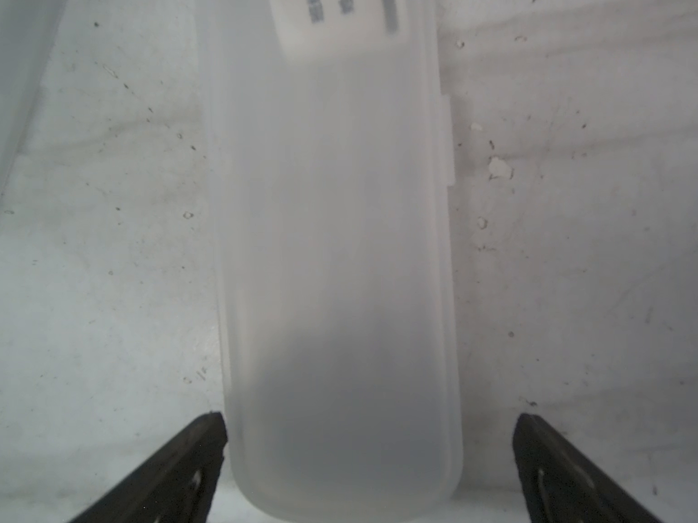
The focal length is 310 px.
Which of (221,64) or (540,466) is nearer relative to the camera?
(540,466)

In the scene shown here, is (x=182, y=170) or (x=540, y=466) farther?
(x=182, y=170)

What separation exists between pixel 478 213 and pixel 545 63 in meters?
0.053

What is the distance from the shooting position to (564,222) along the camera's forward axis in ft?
0.325

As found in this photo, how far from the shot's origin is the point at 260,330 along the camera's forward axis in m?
0.115

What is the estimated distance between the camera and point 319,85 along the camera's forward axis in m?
0.110

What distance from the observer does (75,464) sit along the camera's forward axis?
128 mm

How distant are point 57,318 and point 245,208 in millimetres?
85

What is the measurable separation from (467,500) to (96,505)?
0.106 metres

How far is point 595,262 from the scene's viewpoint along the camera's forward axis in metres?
0.098

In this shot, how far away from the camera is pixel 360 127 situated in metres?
0.109

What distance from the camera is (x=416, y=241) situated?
0.107 metres

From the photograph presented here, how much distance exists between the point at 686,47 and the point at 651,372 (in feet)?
0.334

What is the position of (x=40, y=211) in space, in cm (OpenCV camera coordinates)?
(-12.0, -1.8, 12.8)

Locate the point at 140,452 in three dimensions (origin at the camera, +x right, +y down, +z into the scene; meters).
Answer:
(-0.079, 0.068, 0.124)

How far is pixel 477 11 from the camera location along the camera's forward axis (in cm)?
10.2

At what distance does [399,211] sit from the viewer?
0.352ft

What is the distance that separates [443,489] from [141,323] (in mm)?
125

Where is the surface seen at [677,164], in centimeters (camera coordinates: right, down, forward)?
(11.0, -3.0, 9.3)

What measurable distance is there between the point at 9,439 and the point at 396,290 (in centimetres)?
16.2

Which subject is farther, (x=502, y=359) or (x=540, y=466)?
(x=502, y=359)
